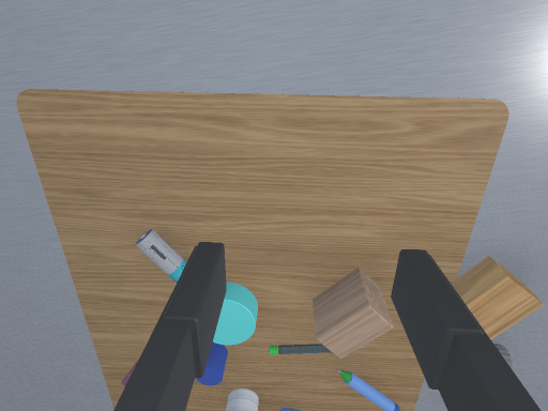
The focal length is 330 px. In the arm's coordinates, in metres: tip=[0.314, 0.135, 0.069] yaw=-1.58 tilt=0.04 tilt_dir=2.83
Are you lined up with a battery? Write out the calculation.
Battery: at (162, 254)
Where the gripper would land: (301, 156)
Offset right in the image ≈ -0.109 m
Offset up in the image ≈ -0.080 m
Image right, in the arm's axes = (cos(yaw), sin(yaw)) = (cos(-1.58), sin(-1.58)) = (-0.009, -1.000)
Image up, in the arm's axes = (-sin(yaw), cos(yaw)) = (1.000, -0.009)
Move = offset right × image right + offset up × image up = -0.109 × (-0.009, -1.000) + (-0.080) × (1.000, -0.009) = (-0.079, 0.110) m
New position = tip + move = (0.314, 0.135) + (-0.079, 0.110) = (0.235, 0.245) m
Length of the move = √((-0.079)² + 0.110²) = 0.135 m
Lined up (within 0.02 m)? 0.135 ≥ 0.02, so no
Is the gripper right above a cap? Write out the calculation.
Cap: at (214, 365)
Where the gripper would land: (301, 156)
Offset right in the image ≈ -0.072 m
Offset up in the image ≈ -0.198 m
Image right, in the arm's axes = (cos(yaw), sin(yaw)) = (cos(-1.58), sin(-1.58)) = (-0.009, -1.000)
Image up, in the arm's axes = (-sin(yaw), cos(yaw)) = (1.000, -0.009)
Move = offset right × image right + offset up × image up = -0.072 × (-0.009, -1.000) + (-0.198) × (1.000, -0.009) = (-0.197, 0.074) m
New position = tip + move = (0.314, 0.135) + (-0.197, 0.074) = (0.117, 0.209) m
Length of the move = √((-0.197)² + 0.074²) = 0.210 m
Lined up (within 0.02 m)? 0.210 ≥ 0.02, so no
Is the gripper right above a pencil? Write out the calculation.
Pencil: at (299, 349)
Where the gripper would land: (301, 156)
Offset right in the image ≈ 0.008 m
Offset up in the image ≈ -0.192 m
Image right, in the arm's axes = (cos(yaw), sin(yaw)) = (cos(-1.58), sin(-1.58)) = (-0.009, -1.000)
Image up, in the arm's axes = (-sin(yaw), cos(yaw)) = (1.000, -0.009)
Move = offset right × image right + offset up × image up = 0.008 × (-0.009, -1.000) + (-0.192) × (1.000, -0.009) = (-0.192, -0.006) m
New position = tip + move = (0.314, 0.135) + (-0.192, -0.006) = (0.122, 0.129) m
Length of the move = √((-0.192)² + (-0.006)²) = 0.192 m
Lined up (within 0.02 m)? 0.192 ≥ 0.02, so no
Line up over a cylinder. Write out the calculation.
Cylinder: at (237, 316)
Where the gripper would land: (301, 156)
Offset right in the image ≈ -0.049 m
Offset up in the image ≈ -0.136 m
Image right, in the arm's axes = (cos(yaw), sin(yaw)) = (cos(-1.58), sin(-1.58)) = (-0.009, -1.000)
Image up, in the arm's axes = (-sin(yaw), cos(yaw)) = (1.000, -0.009)
Move = offset right × image right + offset up × image up = -0.049 × (-0.009, -1.000) + (-0.136) × (1.000, -0.009) = (-0.136, 0.050) m
New position = tip + move = (0.314, 0.135) + (-0.136, 0.050) = (0.178, 0.185) m
Length of the move = √((-0.136)² + 0.050²) = 0.145 m
Lined up before the move (within 0.02 m)? 0.145 ≥ 0.02, so no
